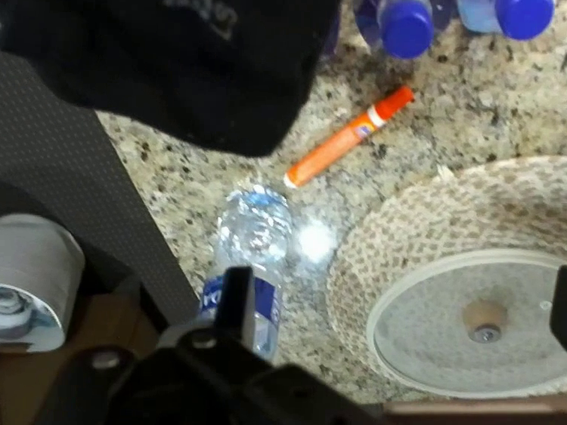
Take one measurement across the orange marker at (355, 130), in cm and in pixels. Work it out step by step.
Physical size ≈ 12.9 cm
Endpoints: (286, 184), (410, 90)
Size in the image = sqrt((410 - 286)^2 + (184 - 90)^2) = 156 px
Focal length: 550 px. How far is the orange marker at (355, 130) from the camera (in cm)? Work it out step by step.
Depth = focal length * physical size / size in the image = 550 * 12.9 / 156 = 45.5 cm
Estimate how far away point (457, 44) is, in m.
0.395
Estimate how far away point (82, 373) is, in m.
0.103
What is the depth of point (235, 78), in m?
0.165
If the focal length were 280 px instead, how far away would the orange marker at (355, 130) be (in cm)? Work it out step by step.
Depth = focal length * physical size / size in the image = 280 * 12.9 / 156 = 23.2 cm
